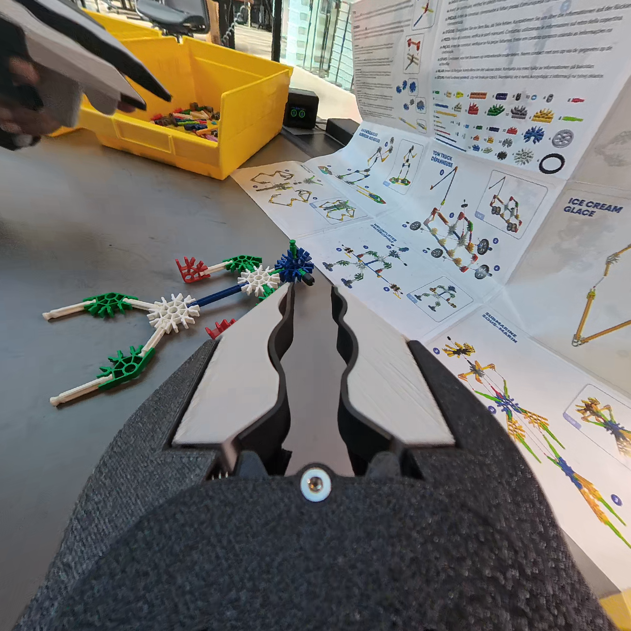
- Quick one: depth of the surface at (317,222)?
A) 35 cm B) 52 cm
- A
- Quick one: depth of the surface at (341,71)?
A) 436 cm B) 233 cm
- A
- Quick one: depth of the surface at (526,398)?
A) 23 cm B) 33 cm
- A
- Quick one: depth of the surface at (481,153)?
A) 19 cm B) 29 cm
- B
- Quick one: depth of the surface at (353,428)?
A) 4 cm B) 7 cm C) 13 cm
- B
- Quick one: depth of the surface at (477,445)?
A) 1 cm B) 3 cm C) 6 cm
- C
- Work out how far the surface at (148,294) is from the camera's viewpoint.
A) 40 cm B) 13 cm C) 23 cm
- C
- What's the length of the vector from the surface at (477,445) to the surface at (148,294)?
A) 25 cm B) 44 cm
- A
